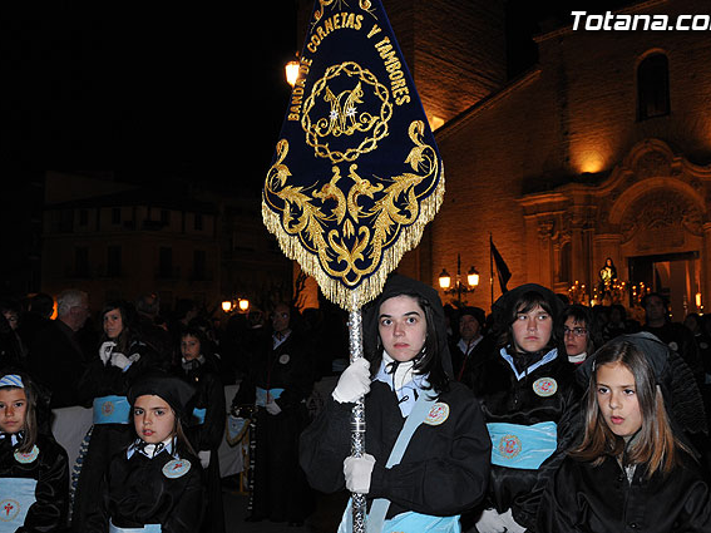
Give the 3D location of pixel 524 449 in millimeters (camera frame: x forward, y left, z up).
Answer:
(3887, -952, -1030)

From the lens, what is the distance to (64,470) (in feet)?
13.2

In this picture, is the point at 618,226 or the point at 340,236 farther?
the point at 618,226

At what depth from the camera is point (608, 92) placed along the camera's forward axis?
73.1 feet

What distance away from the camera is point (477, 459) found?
108 inches

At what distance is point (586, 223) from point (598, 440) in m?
19.8

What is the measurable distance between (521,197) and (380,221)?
67.3 feet

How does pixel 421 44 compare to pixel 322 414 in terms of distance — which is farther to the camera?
pixel 421 44

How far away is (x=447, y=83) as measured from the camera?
2756 cm

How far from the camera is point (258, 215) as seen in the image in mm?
49219

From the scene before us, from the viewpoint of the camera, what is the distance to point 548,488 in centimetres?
303

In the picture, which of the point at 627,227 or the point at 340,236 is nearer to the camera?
the point at 340,236

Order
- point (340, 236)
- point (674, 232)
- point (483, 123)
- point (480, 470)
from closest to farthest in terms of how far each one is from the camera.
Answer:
point (480, 470) < point (340, 236) < point (674, 232) < point (483, 123)

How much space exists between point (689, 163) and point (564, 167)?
156 inches

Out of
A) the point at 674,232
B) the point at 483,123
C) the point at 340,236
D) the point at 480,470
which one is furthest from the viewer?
the point at 483,123

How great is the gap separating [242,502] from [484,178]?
1825cm

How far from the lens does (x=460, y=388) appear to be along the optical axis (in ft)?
9.73

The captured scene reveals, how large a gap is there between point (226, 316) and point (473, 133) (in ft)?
69.5

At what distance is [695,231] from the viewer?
1995cm

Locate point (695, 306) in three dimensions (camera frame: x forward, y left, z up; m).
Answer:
(20.12, -9.89, -1.17)

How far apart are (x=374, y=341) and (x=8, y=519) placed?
2379mm

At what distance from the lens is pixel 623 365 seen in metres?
2.91

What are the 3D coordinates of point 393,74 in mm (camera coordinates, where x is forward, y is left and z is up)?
(3302, -180, 918)
